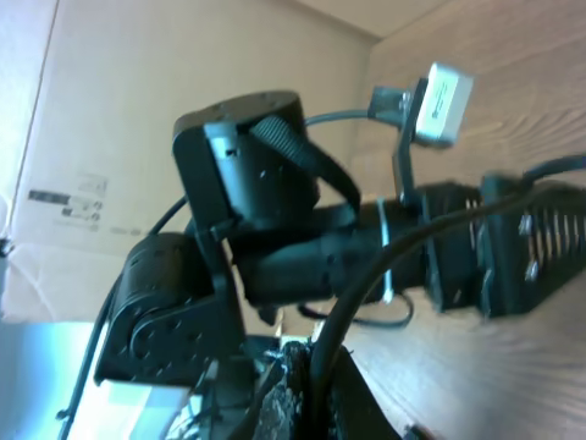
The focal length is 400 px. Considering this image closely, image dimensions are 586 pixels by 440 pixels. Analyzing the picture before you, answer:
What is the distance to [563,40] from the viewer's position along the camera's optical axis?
0.47 m

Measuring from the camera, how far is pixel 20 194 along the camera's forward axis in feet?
2.76

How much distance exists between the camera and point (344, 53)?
1.01m

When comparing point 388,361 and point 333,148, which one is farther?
point 333,148

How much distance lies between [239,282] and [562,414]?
40.7 centimetres

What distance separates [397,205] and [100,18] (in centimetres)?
89.9

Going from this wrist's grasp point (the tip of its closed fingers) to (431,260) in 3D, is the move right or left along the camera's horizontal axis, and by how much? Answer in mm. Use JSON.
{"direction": "right", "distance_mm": 62}

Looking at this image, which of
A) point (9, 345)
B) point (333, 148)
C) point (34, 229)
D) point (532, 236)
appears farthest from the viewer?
point (9, 345)

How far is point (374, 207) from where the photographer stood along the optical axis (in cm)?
22.8

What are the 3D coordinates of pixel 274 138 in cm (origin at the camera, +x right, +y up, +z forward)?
(-0.9, 3.9, 19.0)

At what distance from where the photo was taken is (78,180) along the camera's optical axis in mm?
873

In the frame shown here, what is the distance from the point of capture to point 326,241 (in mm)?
221

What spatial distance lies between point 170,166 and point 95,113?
0.18 m

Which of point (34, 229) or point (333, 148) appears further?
point (333, 148)

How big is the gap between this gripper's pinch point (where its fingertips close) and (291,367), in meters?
0.02

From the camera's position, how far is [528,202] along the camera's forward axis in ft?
0.55

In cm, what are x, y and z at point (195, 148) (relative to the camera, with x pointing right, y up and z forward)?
(-4.6, 3.4, 19.5)

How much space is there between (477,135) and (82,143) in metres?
0.78

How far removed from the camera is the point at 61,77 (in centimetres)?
85.6

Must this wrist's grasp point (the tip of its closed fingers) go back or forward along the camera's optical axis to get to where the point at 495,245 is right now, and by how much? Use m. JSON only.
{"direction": "forward", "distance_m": 0.075}

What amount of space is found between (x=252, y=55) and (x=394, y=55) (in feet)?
1.11

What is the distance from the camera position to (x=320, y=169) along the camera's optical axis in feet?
0.67

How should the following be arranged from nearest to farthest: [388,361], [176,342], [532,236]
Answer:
[532,236] < [176,342] < [388,361]

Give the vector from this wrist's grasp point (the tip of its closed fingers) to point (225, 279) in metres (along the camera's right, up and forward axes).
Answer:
(-0.043, 0.003, 0.117)

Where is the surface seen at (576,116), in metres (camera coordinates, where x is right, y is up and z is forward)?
(0.336, 0.122, 0.439)

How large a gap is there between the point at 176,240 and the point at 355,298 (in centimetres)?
18.0

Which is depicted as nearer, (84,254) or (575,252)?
(575,252)
